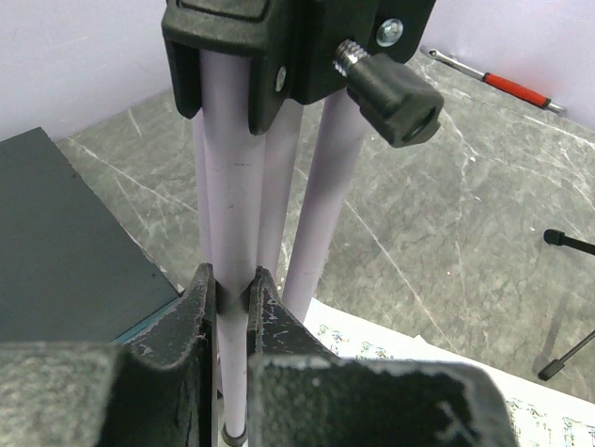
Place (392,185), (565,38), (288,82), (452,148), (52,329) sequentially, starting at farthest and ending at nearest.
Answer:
1. (565,38)
2. (452,148)
3. (392,185)
4. (52,329)
5. (288,82)

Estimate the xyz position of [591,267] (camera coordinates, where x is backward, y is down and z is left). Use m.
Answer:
(-0.471, 0.048, -0.318)

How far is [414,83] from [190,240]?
36.8 cm

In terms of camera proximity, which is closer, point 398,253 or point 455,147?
point 398,253

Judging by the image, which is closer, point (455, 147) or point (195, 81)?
point (195, 81)

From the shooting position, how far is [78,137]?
0.502 m

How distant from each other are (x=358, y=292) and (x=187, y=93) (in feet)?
1.133

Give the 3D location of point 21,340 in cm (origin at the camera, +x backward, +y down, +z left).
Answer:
(-29.1, 9.0, 21.3)

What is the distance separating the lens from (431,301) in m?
0.415

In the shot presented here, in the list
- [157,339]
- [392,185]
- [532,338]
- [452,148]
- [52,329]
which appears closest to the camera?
[157,339]

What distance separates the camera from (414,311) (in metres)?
0.405

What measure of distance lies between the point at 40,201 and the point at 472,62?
0.729 m

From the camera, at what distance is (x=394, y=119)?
0.085m

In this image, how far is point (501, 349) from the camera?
39.1 centimetres

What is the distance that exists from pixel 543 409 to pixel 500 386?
0.035 metres

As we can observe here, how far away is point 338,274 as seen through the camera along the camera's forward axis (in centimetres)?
42.1

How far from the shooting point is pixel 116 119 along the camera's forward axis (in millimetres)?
534

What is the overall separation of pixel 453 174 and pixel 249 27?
1.673ft

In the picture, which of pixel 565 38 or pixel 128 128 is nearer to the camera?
pixel 128 128

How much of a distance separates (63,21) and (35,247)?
10.38 inches

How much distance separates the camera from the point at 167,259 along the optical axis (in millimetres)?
405

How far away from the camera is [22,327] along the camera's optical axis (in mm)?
297

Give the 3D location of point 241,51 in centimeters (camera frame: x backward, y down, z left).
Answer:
(-7.9, -3.4, 1.1)
